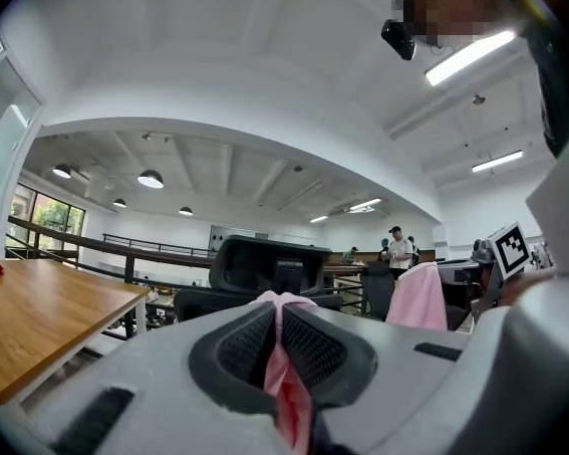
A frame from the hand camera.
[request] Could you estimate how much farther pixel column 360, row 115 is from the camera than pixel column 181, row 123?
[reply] 1.25 metres.
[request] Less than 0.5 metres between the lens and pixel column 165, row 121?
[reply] No.
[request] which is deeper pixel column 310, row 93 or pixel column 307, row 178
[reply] Pixel column 307, row 178.
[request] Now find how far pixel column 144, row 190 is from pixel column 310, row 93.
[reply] 7.26 metres.
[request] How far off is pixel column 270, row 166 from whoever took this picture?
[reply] 4.73 metres.
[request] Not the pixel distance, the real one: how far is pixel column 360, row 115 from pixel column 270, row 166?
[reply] 3.06 metres.
